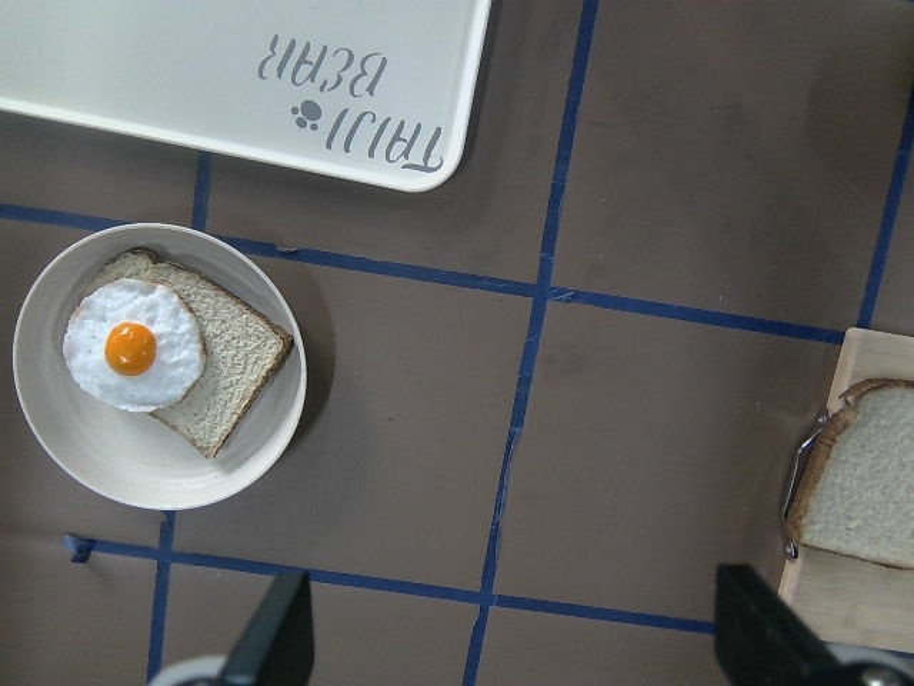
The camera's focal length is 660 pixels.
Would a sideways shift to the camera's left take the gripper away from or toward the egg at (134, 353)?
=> Toward.
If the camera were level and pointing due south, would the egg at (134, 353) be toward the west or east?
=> East.
